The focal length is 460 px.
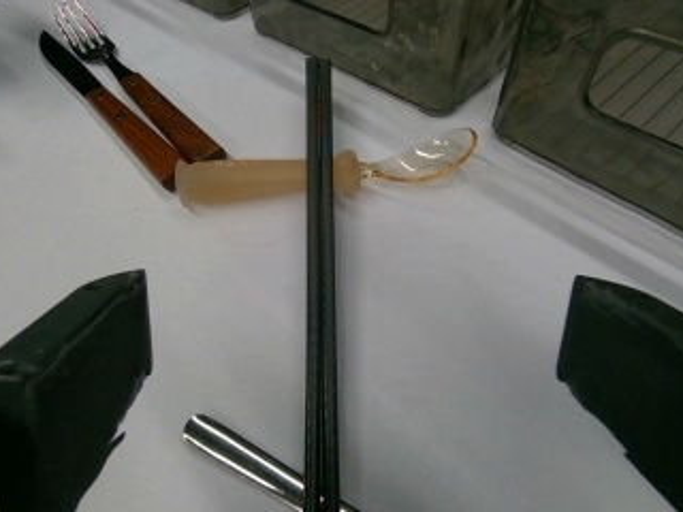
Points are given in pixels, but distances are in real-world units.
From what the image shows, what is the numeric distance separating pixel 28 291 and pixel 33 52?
8.25 inches

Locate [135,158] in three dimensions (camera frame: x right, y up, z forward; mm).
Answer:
(-105, 50, 228)

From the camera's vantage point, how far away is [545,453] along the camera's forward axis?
0.14 m

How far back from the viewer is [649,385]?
73mm

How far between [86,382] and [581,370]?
8.4cm

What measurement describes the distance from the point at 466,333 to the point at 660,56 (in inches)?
4.15

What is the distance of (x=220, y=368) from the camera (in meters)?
0.16

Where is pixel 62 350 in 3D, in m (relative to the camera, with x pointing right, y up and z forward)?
(-0.039, -0.013, 0.062)

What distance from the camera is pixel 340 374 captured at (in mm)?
156

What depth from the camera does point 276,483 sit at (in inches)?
5.34

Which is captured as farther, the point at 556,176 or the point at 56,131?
the point at 56,131

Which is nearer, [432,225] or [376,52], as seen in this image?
[432,225]

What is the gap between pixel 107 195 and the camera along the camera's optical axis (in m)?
0.21

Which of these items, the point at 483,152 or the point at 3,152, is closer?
the point at 483,152

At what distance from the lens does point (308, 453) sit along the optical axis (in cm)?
13.8

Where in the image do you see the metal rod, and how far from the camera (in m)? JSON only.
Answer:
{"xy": [250, 459], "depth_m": 0.140}

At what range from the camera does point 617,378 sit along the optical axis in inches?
3.10

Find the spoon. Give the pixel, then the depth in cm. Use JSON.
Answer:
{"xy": [257, 178], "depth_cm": 19.7}
